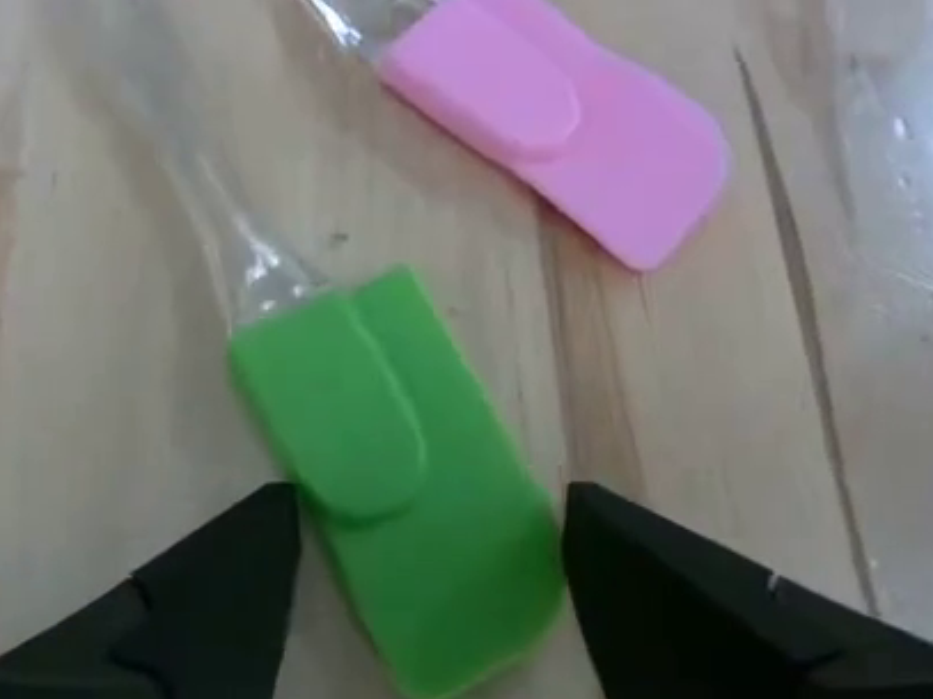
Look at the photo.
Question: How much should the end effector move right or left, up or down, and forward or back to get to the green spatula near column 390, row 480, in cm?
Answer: 0.9 left, 1.2 up and 1.0 back

